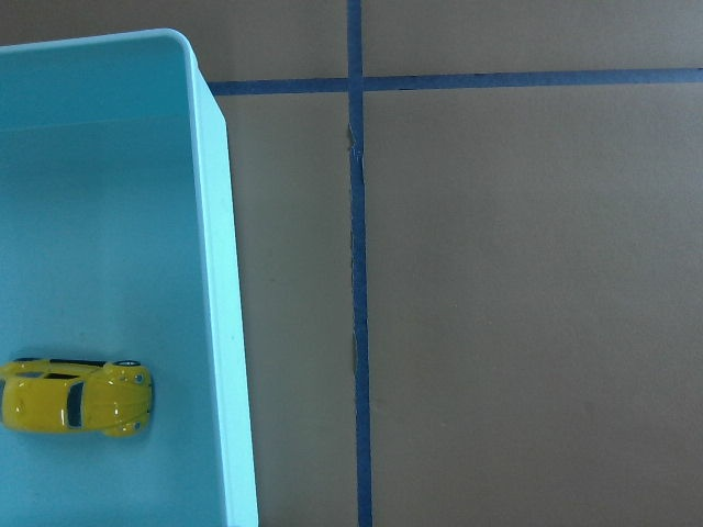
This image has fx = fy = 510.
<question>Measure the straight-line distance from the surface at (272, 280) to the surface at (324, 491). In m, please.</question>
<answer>0.155 m</answer>
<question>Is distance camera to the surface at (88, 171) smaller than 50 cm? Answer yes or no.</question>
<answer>yes</answer>
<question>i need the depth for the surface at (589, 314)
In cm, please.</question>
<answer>36.1 cm</answer>
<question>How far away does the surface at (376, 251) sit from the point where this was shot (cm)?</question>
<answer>36.4 cm</answer>
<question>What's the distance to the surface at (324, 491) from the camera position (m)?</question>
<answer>0.362 m</answer>
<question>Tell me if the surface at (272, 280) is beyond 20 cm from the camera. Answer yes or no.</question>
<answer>yes</answer>
